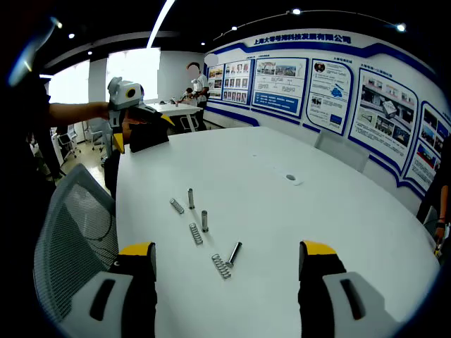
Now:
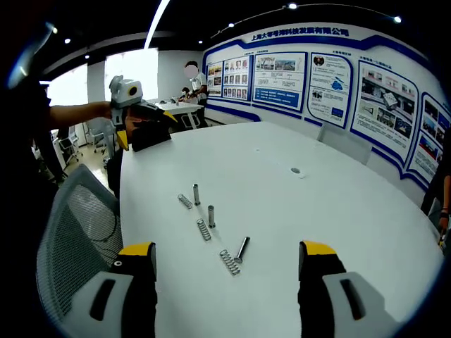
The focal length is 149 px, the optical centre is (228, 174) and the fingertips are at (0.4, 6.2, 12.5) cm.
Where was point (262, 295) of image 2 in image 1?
[253, 298]
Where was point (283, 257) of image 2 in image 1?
[275, 262]
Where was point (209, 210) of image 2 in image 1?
[203, 215]
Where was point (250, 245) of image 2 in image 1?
[242, 250]
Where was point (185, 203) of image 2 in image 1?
[177, 207]
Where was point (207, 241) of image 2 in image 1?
[199, 245]
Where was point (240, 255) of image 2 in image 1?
[232, 260]
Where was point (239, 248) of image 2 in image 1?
[231, 253]
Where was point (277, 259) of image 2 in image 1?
[269, 264]
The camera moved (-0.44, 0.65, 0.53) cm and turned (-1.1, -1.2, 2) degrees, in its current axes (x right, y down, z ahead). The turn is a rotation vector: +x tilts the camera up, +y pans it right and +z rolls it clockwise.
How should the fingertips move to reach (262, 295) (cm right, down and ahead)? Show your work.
Match in image 1: (253, 298)
Lens distortion: too large to triangulate
Depth by eye ≈ 18.2 cm
Right of the camera ≈ 5.7 cm
Down from the camera ≈ 20.2 cm
Offset = (right, down, depth) - fingertips = (5.7, 20.2, 18.2) - (0.4, 6.2, 12.5) = (5.3, 14.0, 5.7) cm
Would closing now pinch that exact spot? no
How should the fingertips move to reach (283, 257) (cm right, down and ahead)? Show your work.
Match in image 1: (275, 262)
Lens distortion: too large to triangulate
Depth by eye ≈ 24.6 cm
Right of the camera ≈ 10.9 cm
Down from the camera ≈ 16.4 cm
Offset = (right, down, depth) - fingertips = (10.9, 16.4, 24.6) - (0.4, 6.2, 12.5) = (10.5, 10.2, 12.1) cm
Would closing now pinch that exact spot? no
